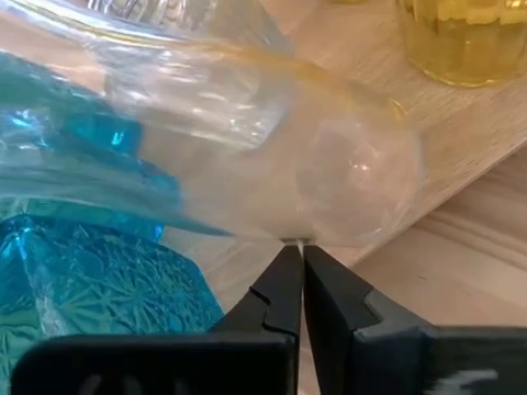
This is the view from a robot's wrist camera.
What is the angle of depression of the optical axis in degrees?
62
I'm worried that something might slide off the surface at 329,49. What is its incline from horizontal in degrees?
0
